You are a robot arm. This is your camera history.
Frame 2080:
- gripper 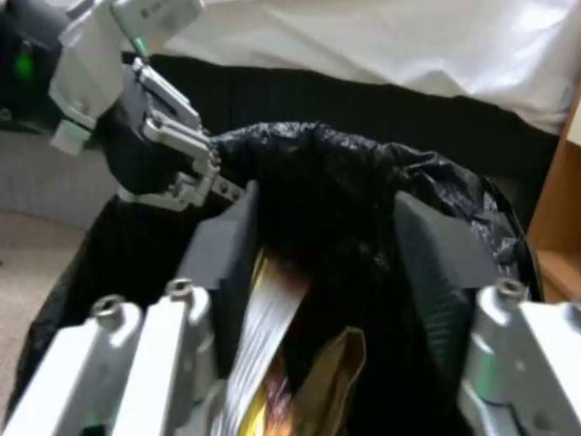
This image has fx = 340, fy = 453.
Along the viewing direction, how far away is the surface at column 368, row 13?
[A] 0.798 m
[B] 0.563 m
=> B
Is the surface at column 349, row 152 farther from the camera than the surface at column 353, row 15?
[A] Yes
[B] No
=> B
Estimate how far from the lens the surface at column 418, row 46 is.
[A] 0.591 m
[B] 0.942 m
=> A
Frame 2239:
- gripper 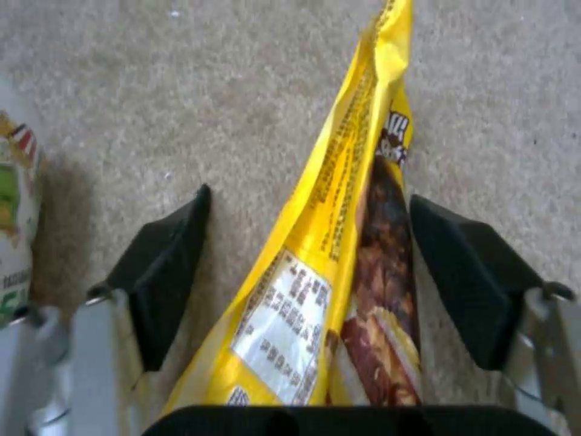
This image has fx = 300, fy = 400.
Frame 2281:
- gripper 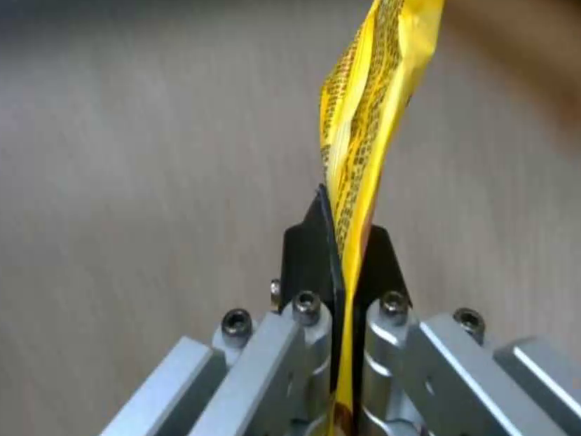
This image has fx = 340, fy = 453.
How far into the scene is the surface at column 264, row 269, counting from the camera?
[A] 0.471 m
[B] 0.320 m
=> B
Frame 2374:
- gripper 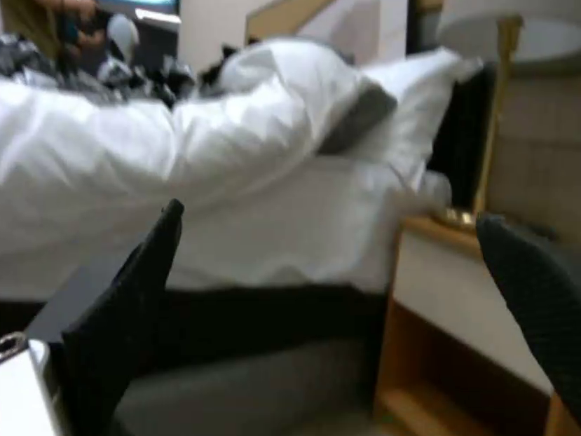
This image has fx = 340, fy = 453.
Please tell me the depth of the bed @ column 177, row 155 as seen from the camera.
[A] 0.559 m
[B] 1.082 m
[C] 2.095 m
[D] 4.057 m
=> A
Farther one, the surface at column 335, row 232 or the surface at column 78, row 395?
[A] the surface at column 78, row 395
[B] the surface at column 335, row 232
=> B
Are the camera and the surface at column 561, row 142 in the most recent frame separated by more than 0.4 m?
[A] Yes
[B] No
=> A
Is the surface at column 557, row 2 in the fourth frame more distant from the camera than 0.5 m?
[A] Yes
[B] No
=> A
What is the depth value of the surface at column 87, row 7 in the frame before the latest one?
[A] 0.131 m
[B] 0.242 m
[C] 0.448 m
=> C
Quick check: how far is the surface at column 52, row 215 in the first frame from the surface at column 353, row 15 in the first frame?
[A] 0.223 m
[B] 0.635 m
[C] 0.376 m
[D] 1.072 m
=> B
